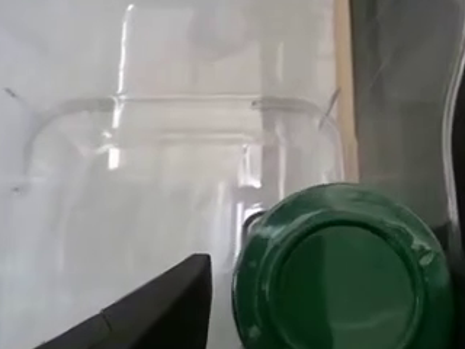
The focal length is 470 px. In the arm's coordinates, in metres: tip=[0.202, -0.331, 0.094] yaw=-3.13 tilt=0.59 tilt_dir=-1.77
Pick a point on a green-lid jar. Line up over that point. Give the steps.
Green-lid jar: pixel (343, 290)
Going straight down, the gripper lands at: (325, 272)
Offset right in the picture ~ -0.001 m
Offset up in the picture ~ -0.004 m
Picture right, in the arm's axes = (cos(yaw), sin(yaw)) = (cos(-3.13), sin(-3.13)) = (-1.000, -0.012)
Picture up, in the arm's axes = (-sin(yaw), cos(yaw)) = (0.012, -1.000)
Move = offset right * picture right + offset up * picture up = -0.001 * (-1.000, -0.012) + (-0.004) * (0.012, -1.000) = (0.001, 0.004) m
Goal = tip + move = (0.202, -0.331) + (0.001, 0.004) = (0.203, -0.327) m
Length of the move = sqrt(0.001**2 + 0.004**2) = 0.004 m
Lined up before moving (within 0.02 m)? 0.004 < 0.02, so yes
